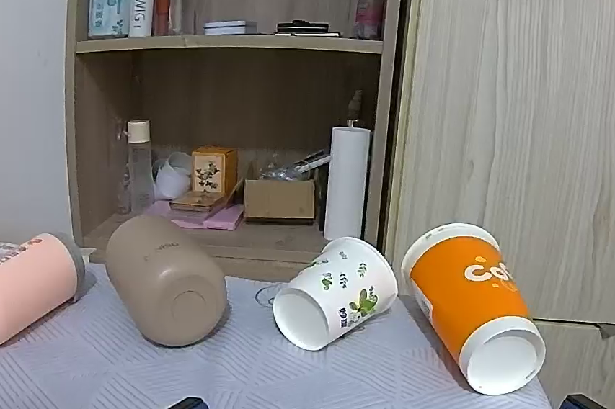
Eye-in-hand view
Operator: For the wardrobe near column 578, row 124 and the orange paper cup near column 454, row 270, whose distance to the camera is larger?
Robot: The wardrobe.
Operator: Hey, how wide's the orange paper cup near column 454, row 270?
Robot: 6.6 centimeters.
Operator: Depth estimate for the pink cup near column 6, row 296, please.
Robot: 32.4 centimeters.
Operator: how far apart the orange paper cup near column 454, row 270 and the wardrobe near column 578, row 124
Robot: 37.6 centimeters.
